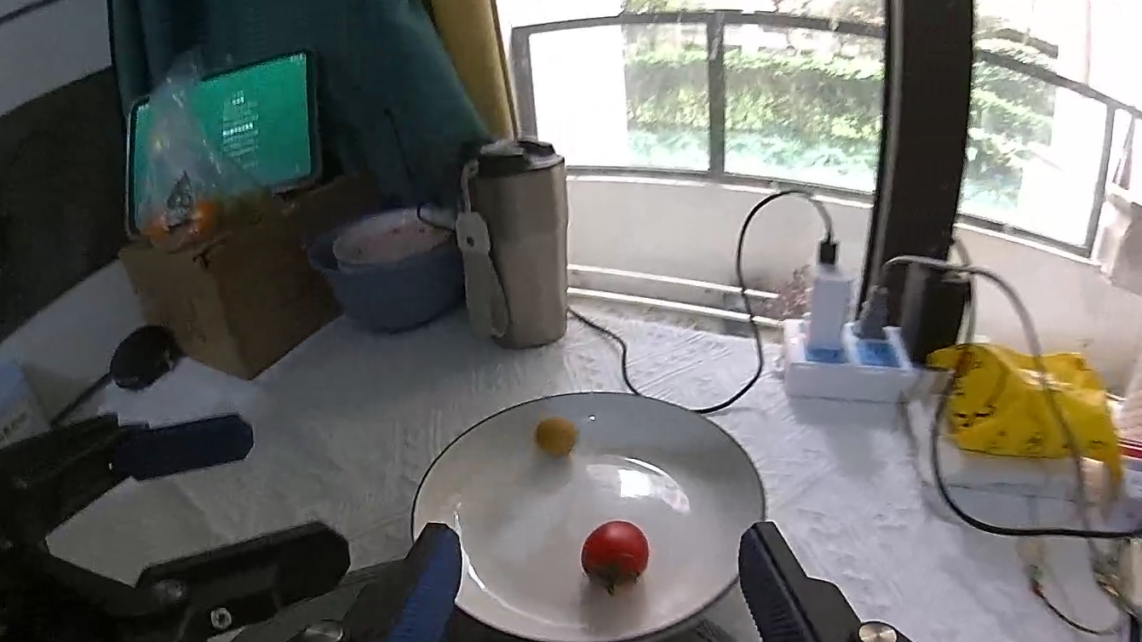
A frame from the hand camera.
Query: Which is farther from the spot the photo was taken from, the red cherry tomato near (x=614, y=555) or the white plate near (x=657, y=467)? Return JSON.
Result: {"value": "white plate"}
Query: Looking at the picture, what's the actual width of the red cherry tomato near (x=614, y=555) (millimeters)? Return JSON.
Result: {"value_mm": 31}
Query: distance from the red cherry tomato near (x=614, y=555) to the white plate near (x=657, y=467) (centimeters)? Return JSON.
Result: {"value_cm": 9.0}
